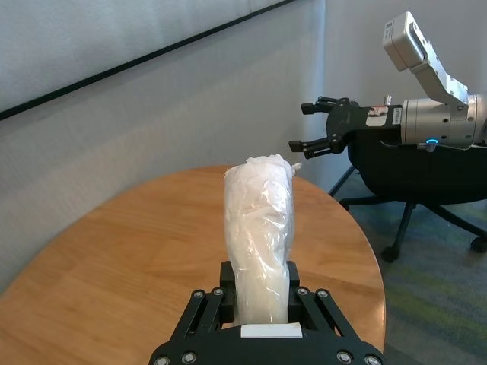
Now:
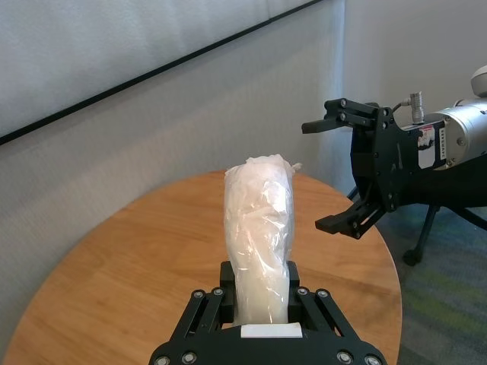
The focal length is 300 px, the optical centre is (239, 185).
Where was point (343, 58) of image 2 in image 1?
[324, 57]
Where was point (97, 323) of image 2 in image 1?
[66, 331]
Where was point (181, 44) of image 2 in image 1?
[159, 35]
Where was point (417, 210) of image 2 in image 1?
[394, 207]
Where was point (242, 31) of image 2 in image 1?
[222, 25]
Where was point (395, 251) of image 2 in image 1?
[375, 248]
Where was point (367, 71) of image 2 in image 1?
[347, 70]
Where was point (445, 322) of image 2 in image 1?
[421, 316]
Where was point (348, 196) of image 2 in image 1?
[330, 193]
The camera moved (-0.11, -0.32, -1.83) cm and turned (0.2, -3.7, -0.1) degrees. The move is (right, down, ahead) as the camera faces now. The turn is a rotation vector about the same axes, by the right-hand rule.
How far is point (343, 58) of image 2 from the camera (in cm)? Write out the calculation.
In image 1: (324, 57)
Lens distortion: small
With the camera's turn undone = (324, 57) rotated by (-0.2, 3.7, 0.1) degrees = (345, 56)
Parallax in x = 345 - 343 = 2 px, too small to triangulate
Estimated depth ≈ 118.4 cm
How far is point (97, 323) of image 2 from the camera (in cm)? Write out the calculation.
In image 1: (66, 331)
Lens distortion: small
With the camera's turn undone = (66, 331) rotated by (-0.2, 3.7, 0.1) degrees = (90, 327)
Parallax in x = 90 - 97 = -7 px, too small to triangulate
Estimated depth ≈ 44.8 cm
